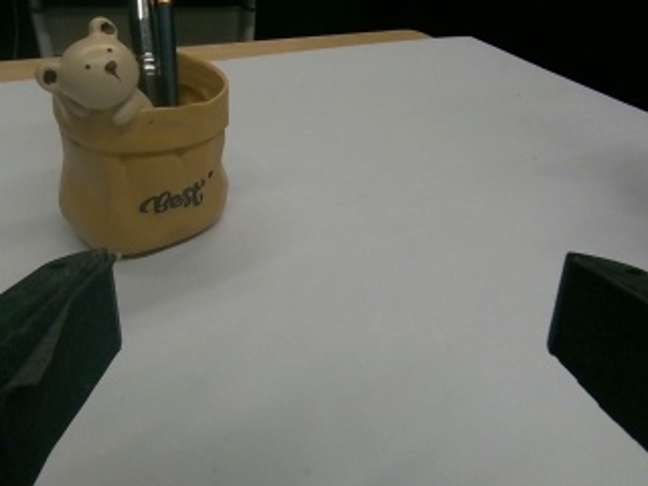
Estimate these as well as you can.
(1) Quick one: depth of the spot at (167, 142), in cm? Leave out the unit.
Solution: 18.3
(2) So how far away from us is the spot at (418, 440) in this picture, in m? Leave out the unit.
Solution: 0.172
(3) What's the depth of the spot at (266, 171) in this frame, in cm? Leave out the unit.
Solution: 29.4
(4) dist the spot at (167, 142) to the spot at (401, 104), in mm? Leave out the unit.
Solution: 287
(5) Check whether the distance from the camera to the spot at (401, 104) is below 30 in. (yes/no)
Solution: Yes.
